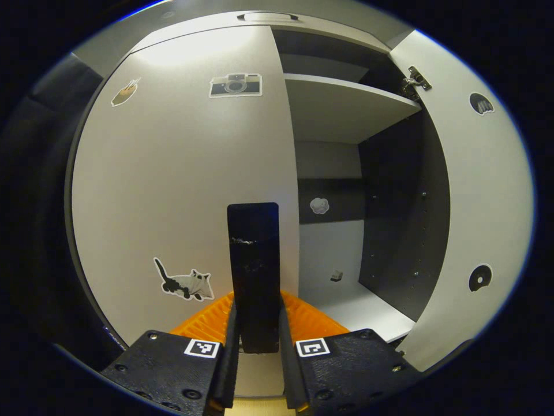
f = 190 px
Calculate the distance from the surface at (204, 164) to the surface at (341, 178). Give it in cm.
I'd say 35.5 cm.
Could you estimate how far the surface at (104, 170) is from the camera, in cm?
Its depth is about 11.4 cm.
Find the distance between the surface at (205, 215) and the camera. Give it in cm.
12.8 cm or so.
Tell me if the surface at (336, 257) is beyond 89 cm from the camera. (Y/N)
N
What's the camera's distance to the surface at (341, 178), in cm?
That's 41.3 cm.
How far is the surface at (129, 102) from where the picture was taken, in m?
The surface at (129, 102) sits about 0.114 m away.
